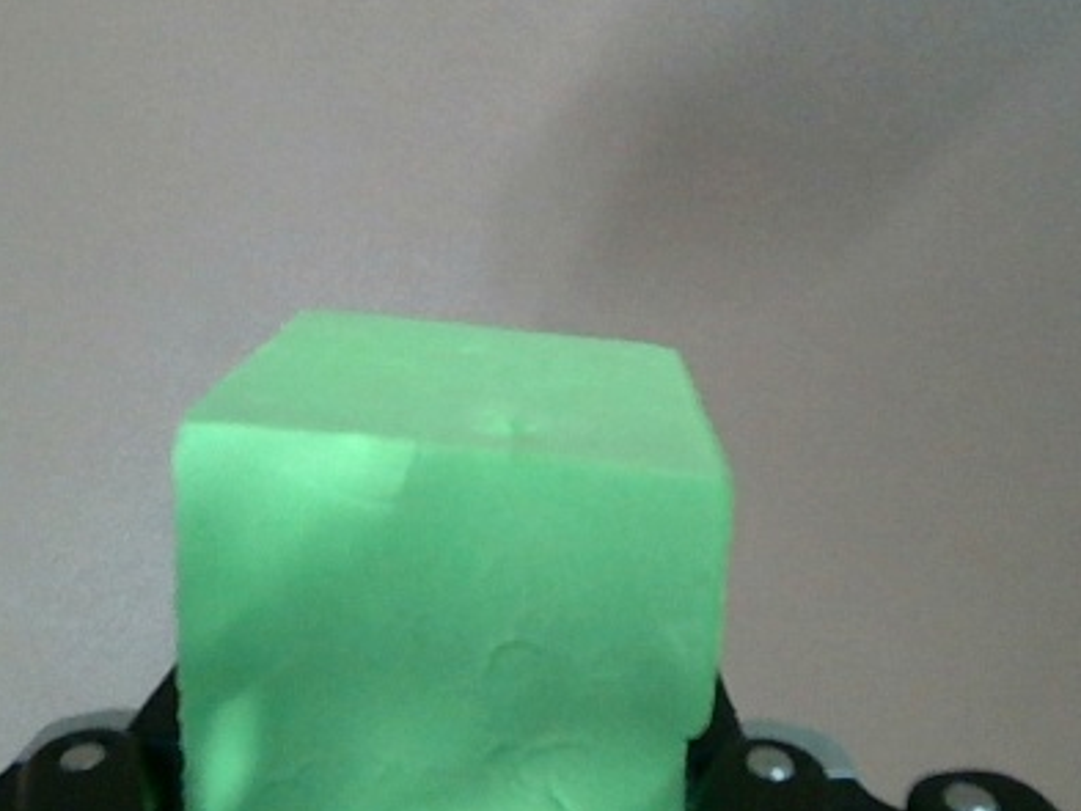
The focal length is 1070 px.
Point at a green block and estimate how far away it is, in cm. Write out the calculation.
Position in the image: (455, 531)
Edge pixels: (180, 625), (719, 625)
Span in pixels = 719 - 180 = 539 px
True span ~ 5.9 cm
Depth = focal length * true span / span in pixels = 1070 * 5.9 / 539 = 11.7 cm
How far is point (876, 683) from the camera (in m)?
0.311
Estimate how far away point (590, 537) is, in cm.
11.3
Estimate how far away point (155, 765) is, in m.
0.120
